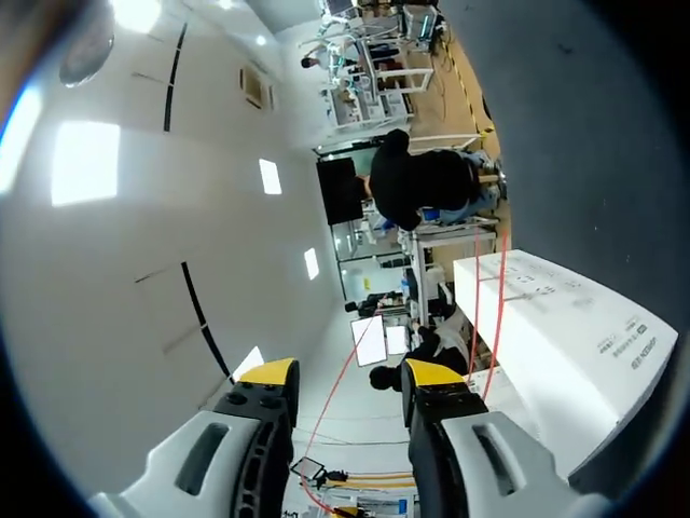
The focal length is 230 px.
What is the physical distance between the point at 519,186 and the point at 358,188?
1.35 m

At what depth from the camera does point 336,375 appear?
342.8 cm

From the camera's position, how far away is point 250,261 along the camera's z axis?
2.69 meters

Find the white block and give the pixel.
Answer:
(561, 313)

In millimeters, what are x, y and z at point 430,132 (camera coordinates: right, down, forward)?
(1174, -1940, 2796)

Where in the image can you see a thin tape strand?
(500, 309)

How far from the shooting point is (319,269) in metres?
5.26

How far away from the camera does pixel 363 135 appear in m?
4.21

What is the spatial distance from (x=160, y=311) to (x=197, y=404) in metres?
0.87

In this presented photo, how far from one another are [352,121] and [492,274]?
14.650 ft

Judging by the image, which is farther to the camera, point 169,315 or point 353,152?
point 353,152

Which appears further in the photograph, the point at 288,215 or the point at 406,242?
the point at 288,215

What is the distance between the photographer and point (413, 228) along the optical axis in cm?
153.0

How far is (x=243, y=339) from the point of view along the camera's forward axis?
2274 millimetres

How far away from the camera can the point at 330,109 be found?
3.74 meters

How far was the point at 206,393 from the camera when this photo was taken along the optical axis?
150.7 cm

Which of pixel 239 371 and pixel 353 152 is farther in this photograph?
pixel 353 152

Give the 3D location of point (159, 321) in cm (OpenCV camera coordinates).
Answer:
(-146.5, 43.5, 123.1)

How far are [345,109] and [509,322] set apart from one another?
4688 millimetres
